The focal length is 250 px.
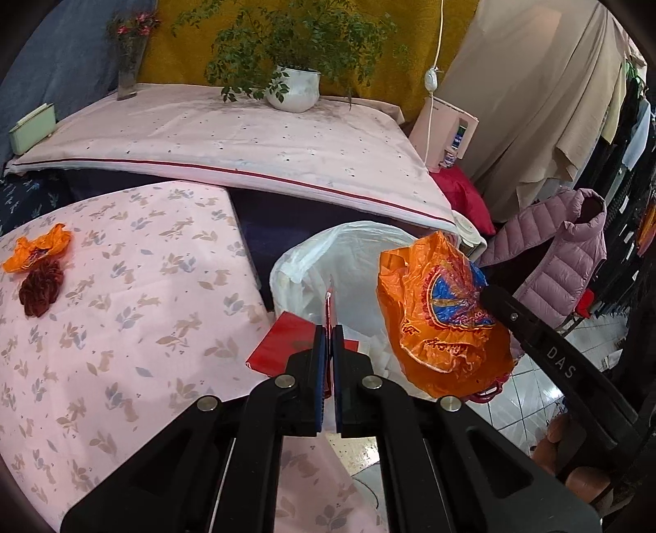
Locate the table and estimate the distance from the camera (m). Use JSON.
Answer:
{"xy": [123, 328], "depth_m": 0.191}

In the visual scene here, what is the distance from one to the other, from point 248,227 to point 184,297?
413 millimetres

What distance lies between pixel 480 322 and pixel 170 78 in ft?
4.385

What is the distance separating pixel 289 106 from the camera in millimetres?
620

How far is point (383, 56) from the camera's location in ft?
2.116

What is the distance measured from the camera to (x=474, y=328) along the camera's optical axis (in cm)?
15.5

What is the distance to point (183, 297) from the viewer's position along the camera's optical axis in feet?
0.781

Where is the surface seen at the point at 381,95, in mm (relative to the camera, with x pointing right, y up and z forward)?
(200, 654, 795)

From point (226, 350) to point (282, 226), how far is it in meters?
0.435

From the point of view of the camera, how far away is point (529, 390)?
3.626 ft

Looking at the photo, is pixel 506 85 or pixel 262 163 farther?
pixel 506 85

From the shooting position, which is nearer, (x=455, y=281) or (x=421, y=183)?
(x=455, y=281)

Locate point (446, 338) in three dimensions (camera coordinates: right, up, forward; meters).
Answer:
(0.082, -0.050, 0.158)

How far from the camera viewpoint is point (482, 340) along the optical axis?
0.491ft

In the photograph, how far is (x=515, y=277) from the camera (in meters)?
0.655

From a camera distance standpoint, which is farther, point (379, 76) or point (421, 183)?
point (379, 76)

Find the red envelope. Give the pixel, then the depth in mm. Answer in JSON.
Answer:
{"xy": [287, 342], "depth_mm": 147}

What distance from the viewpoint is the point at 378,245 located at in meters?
0.379

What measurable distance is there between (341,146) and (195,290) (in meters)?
0.448

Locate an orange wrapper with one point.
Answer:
(39, 248)
